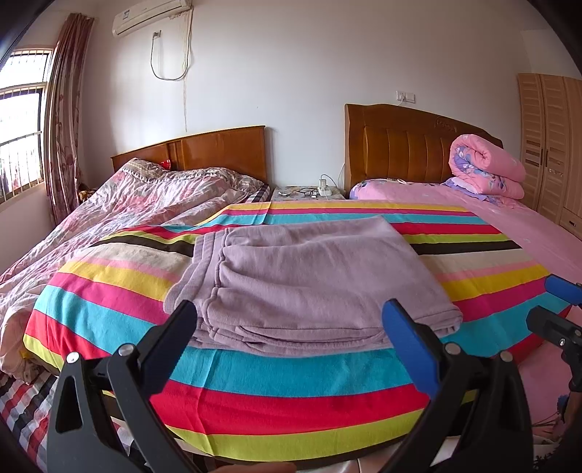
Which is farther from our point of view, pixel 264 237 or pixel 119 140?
pixel 119 140

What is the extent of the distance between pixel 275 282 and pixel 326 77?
1.763 metres

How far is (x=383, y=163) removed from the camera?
152.2cm

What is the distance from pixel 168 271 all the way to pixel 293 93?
1645 mm

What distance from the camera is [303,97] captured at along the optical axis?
4.868 ft

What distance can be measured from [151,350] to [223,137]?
178.1cm

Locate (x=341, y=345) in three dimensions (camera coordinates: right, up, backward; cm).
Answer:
(5.1, -10.5, -20.2)

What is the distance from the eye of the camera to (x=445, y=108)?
1417mm

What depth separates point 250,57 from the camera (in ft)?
4.339

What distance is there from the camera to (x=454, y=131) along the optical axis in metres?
1.411

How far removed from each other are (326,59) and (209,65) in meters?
0.937

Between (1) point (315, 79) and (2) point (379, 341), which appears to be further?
(1) point (315, 79)

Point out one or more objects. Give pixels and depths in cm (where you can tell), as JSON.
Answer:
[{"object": "nightstand", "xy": [308, 191], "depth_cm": 160.0}, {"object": "pink sheet", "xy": [528, 225]}, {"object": "wardrobe", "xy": [548, 146]}, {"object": "floral quilt", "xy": [137, 203], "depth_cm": 130.0}, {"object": "striped blanket", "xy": [254, 397], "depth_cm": 17.8}]

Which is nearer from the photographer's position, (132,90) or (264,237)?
(264,237)

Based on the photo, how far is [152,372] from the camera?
0.195ft

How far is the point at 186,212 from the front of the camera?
3.435ft

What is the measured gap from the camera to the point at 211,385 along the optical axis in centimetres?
18.6

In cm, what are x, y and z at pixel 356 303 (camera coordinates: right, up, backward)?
(7.1, -6.7, -22.5)
